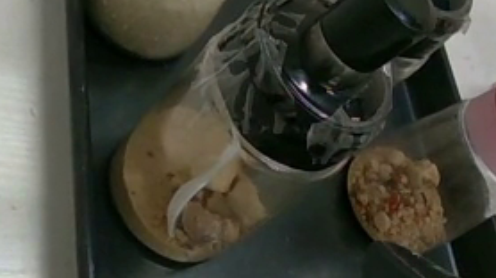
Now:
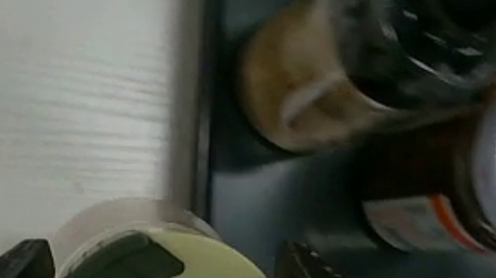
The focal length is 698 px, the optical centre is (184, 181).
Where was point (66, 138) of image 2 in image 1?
out of view
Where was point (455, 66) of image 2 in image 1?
[352, 114]
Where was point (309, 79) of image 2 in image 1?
[199, 160]
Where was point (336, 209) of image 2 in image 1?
out of view
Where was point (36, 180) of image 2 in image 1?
out of view
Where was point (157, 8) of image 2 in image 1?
[20, 123]
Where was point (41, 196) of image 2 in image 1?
out of view
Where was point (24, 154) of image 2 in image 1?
out of view
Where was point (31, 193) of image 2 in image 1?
out of view
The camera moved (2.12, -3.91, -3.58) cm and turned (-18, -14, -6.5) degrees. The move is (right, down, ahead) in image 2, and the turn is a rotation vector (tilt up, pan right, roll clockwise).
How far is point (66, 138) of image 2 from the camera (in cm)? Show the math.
Same point in image 1: out of view, so can't triangulate
Estimated depth ~ 29.1 cm
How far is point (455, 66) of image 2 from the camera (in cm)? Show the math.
Same point in image 1: (352, 114)
Lens distortion: small
With the camera's turn undone = (352, 114) rotated by (18, 14, 6.5) degrees = (595, -108)
Parallax in y = -108 - 66 = -174 px
Pixels from centre = -108 - 181 = -289 px
Depth = (focal length * move down - pixels from centre * move ahead) / parallax = (698 * (-3.91) - (-289) * (-3.58)) / (-174) = (-2729.18 - 1034.62) / (-174) = -3763.8 / (-174) = 21.6 cm
